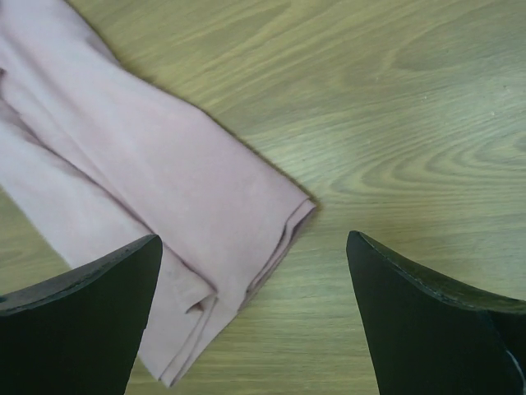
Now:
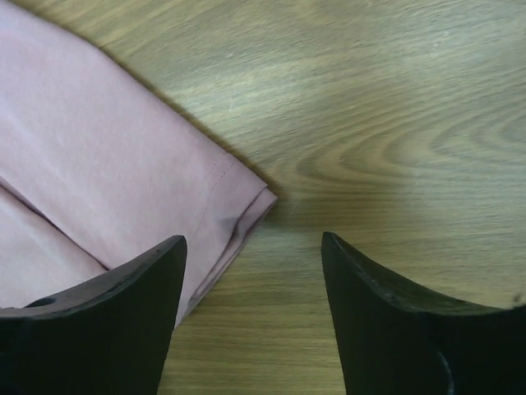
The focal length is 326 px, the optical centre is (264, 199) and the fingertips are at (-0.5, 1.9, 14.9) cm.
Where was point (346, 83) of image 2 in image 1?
[364, 126]
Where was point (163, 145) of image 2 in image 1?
[237, 171]
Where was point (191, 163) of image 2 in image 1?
[255, 183]
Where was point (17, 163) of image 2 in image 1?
[135, 187]
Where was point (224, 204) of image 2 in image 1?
[277, 211]
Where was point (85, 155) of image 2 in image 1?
[181, 180]
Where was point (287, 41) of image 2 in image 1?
[324, 102]
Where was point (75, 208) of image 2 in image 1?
[170, 220]
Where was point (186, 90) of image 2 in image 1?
[257, 134]
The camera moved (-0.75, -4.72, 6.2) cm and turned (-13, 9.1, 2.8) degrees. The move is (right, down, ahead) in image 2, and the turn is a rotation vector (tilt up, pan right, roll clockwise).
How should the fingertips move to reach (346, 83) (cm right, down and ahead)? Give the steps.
In image 1: (364, 126)
Lens distortion: small
With the camera's turn undone = (364, 126) rotated by (13, -9.1, -2.8) degrees = (309, 43)
Shift in y = 43 - 83 = -40 px
Pixels from centre = 43 - 199 = -156 px
Depth = (focal length * move down - pixels from centre * move ahead) / shift = (326 * (-4.72) - (-156) * 6.2) / (-40) = (-1538.72 - (-967.2)) / (-40) = -571.52 / (-40) = 14.3 cm
Right of the camera = (x - centre x) * depth / focal length = (346 - 264) * 14.3 / 326 = 3.6 cm
Down from the camera = (y - centre y) * depth / focal length = (83 - 199) * 14.3 / 326 = -5.1 cm
Offset = (right, down, depth) - fingertips = (3.6, -5.1, 14.3) - (-0.5, 1.9, 14.9) = (4.1, -7.0, -0.6) cm
Is that point where the fingertips would close? no
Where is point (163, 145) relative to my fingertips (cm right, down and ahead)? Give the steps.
In image 1: (237, 171)
Lens distortion: small
With the camera's turn undone = (237, 171) rotated by (13, -9.1, -2.8) degrees = (178, 94)
Shift in y = 94 - 145 = -51 px
Pixels from centre = 94 - 199 = -105 px
Depth = (focal length * move down - pixels from centre * move ahead) / shift = (326 * (-4.72) - (-105) * 6.2) / (-51) = (-1538.72 - (-651)) / (-51) = -887.72 / (-51) = 17.4 cm
Right of the camera = (x - centre x) * depth / focal length = (163 - 264) * 17.4 / 326 = -5.4 cm
Down from the camera = (y - centre y) * depth / focal length = (145 - 199) * 17.4 / 326 = -2.9 cm
Offset = (right, down, depth) - fingertips = (-5.4, -2.9, 17.4) - (-0.5, 1.9, 14.9) = (-4.9, -4.8, 2.5) cm
Is that point where the fingertips would close? no
